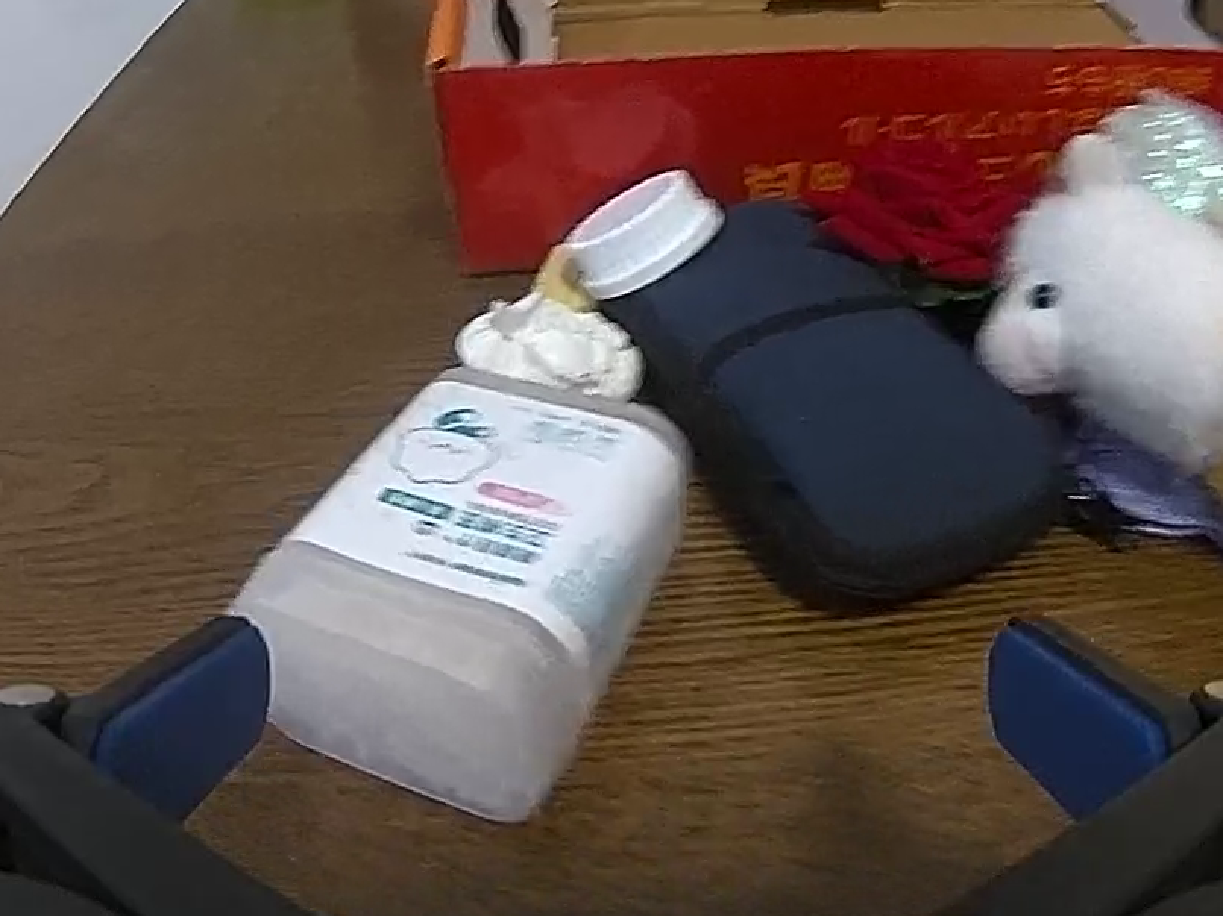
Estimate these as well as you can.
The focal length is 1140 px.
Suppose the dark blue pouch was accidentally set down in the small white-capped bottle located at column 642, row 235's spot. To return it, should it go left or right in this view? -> right
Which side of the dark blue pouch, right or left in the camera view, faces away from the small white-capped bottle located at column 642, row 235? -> right
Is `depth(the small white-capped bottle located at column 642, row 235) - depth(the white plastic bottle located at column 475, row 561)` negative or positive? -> positive
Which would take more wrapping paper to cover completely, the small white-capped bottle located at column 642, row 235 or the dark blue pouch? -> the dark blue pouch
